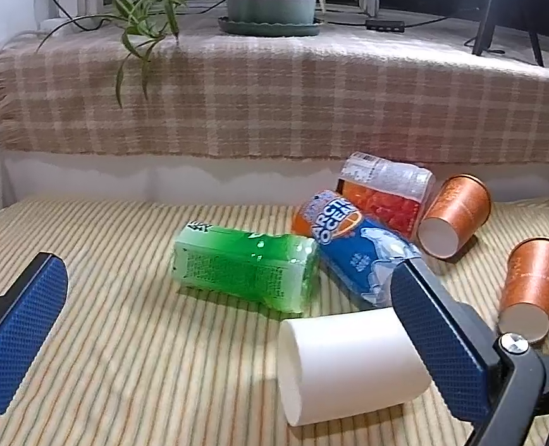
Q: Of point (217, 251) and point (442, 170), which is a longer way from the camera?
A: Point (442, 170)
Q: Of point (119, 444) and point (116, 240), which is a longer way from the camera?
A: Point (116, 240)
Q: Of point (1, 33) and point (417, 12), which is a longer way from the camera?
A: Point (417, 12)
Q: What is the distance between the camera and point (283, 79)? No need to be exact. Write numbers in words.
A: Forty-one centimetres
